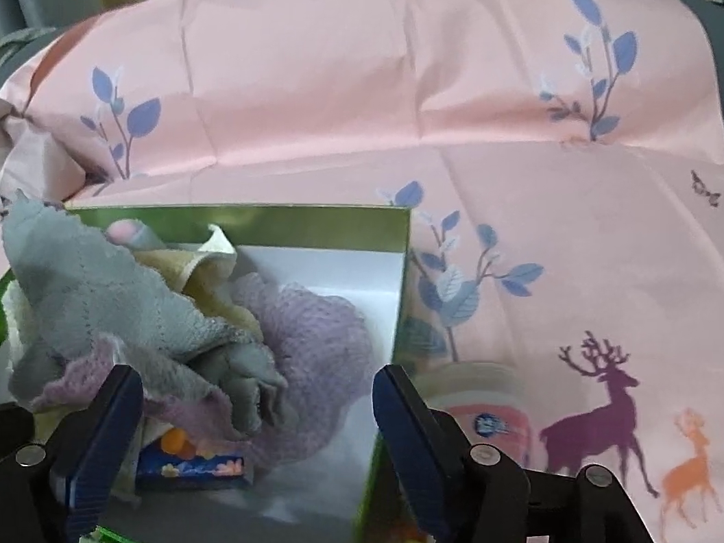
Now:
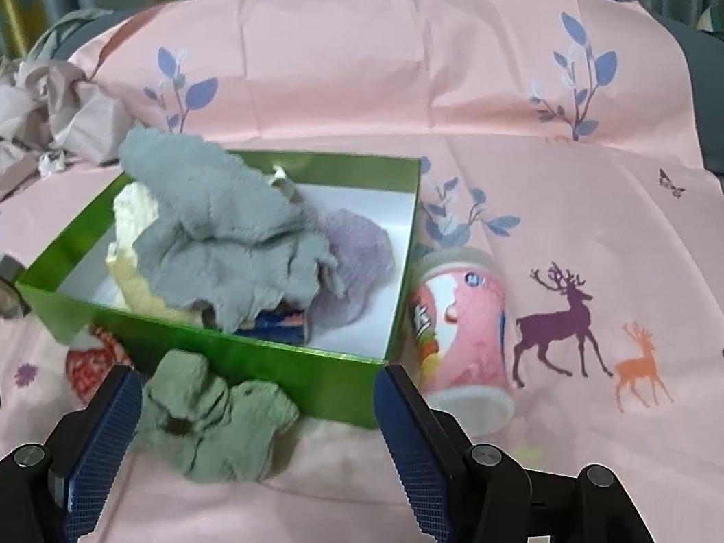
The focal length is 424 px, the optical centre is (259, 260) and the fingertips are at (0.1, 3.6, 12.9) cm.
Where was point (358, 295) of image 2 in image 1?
[322, 419]
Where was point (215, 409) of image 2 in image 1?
out of view
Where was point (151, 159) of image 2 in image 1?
[29, 251]
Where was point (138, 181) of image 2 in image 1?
[17, 282]
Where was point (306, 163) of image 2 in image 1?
[255, 218]
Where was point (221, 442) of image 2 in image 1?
out of view
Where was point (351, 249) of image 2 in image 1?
[309, 358]
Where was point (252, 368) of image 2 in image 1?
out of view
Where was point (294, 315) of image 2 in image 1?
[229, 463]
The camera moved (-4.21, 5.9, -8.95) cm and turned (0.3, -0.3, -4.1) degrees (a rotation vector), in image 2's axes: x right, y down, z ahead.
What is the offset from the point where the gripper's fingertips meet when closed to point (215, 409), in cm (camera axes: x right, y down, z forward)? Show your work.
Same point in image 1: out of view, so can't triangulate
Depth by eye ≈ 22.0 cm
Right of the camera ≈ -2.4 cm
Down from the camera ≈ 8.1 cm
Offset = (right, down, depth) - fingertips = (-2.4, 8.1, 22.0) - (0.1, 3.6, 12.9) = (-2.5, 4.5, 9.1) cm
Between the fingers? no
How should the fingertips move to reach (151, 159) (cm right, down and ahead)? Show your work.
Same point in image 1: (29, 251)
Lens distortion: too large to triangulate
Depth by eye ≈ 28.3 cm
Right of the camera ≈ -7.6 cm
Down from the camera ≈ -7.1 cm
Offset = (right, down, depth) - fingertips = (-7.6, -7.1, 28.3) - (0.1, 3.6, 12.9) = (-7.7, -10.7, 15.4) cm
Between the fingers? no
